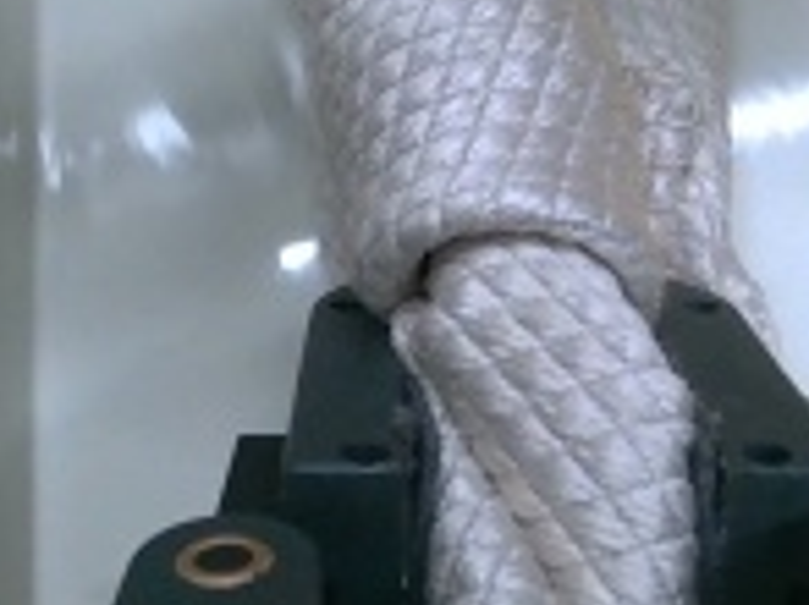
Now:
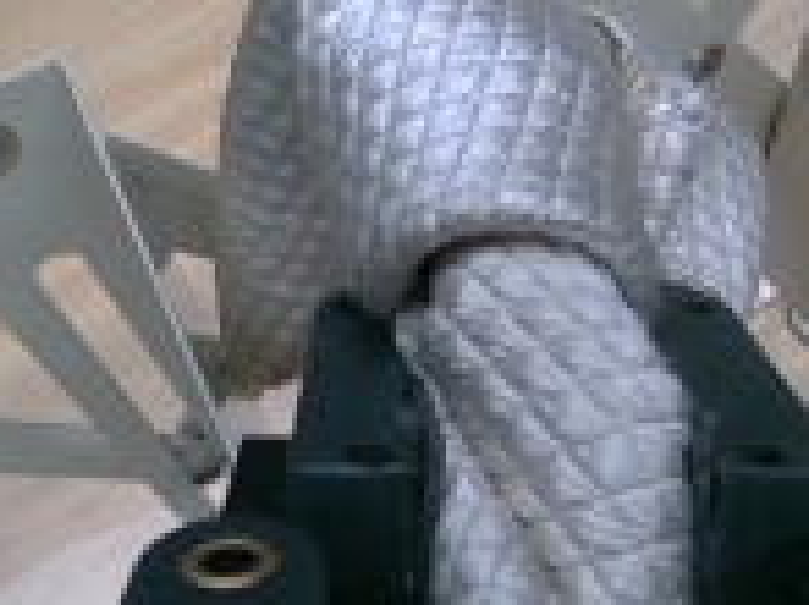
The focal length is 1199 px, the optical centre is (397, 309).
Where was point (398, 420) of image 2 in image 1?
on the gripper
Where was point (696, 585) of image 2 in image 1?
on the gripper
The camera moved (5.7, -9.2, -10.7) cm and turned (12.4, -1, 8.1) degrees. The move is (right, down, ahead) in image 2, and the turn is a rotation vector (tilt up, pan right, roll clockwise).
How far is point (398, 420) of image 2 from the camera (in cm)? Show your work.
Same point in image 1: it moves with the camera, so can't triangulate
Estimated depth ~ 8.3 cm
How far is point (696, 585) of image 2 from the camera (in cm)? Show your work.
Same point in image 1: it moves with the camera, so can't triangulate
Estimated depth ~ 7.9 cm
